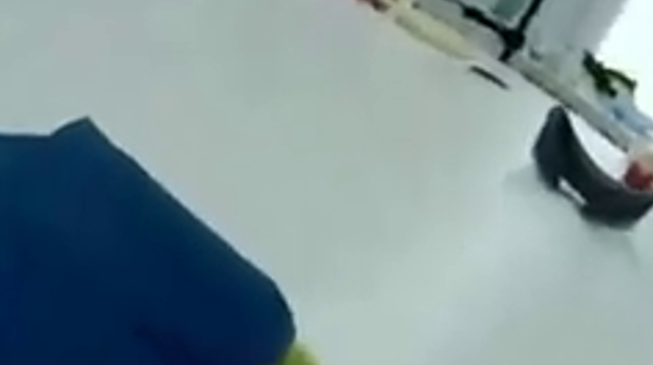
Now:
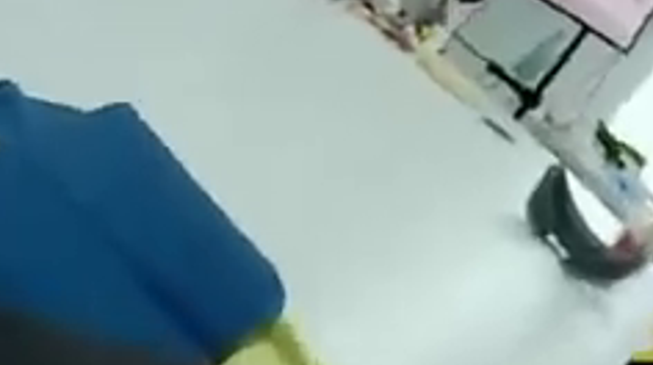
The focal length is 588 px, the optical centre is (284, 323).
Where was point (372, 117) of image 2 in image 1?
[356, 85]
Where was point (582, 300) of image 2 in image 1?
[606, 246]
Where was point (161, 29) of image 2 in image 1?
[118, 29]
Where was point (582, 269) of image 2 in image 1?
[602, 214]
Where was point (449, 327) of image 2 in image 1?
[474, 307]
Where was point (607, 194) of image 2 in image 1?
[607, 127]
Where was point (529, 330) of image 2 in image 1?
[556, 291]
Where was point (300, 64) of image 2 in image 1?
[272, 42]
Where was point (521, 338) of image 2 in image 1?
[550, 302]
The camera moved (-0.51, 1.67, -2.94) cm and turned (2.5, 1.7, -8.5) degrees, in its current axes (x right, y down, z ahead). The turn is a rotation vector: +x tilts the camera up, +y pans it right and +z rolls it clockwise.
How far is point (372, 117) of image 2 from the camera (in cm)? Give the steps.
Same point in image 1: (356, 85)
Lens distortion: too large to triangulate
Depth: about 58.4 cm
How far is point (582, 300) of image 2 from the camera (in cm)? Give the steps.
Same point in image 1: (606, 246)
Lens distortion: too large to triangulate
Depth: about 58.6 cm
